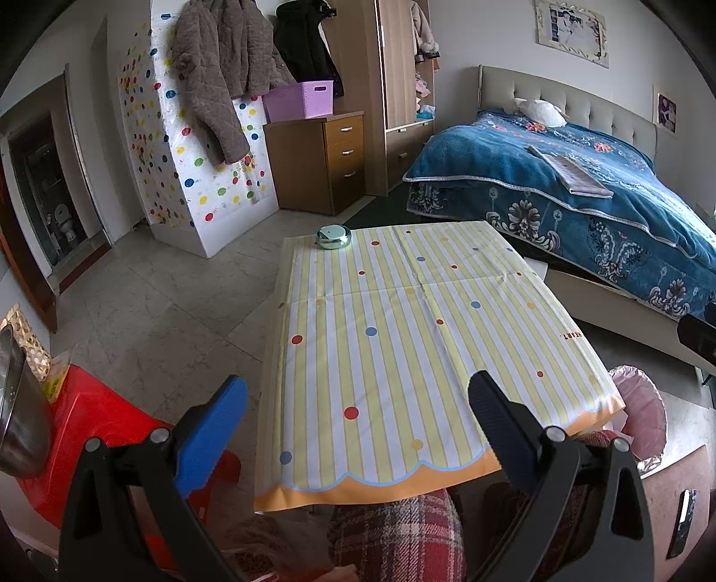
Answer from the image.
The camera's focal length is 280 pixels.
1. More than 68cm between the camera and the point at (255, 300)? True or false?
True
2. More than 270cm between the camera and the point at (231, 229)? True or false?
False
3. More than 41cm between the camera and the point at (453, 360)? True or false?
False
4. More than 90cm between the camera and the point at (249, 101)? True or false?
True
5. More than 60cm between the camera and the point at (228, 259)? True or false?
True
